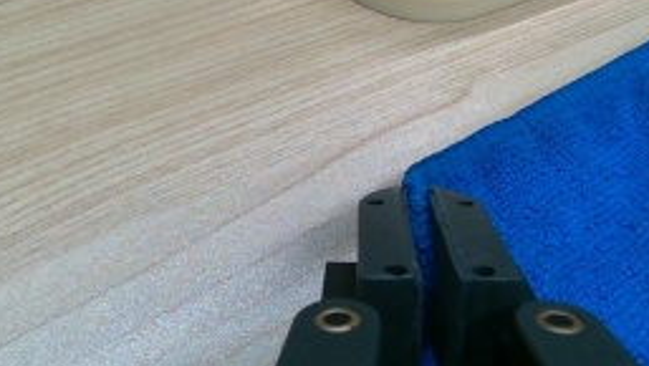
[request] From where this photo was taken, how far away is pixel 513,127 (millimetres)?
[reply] 127
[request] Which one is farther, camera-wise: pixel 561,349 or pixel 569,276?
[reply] pixel 569,276
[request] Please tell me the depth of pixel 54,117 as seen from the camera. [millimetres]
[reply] 129
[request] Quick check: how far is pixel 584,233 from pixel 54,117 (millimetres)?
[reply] 117
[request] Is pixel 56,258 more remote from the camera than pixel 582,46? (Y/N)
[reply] N
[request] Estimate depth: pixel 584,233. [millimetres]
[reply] 101
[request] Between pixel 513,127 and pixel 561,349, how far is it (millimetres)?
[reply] 75
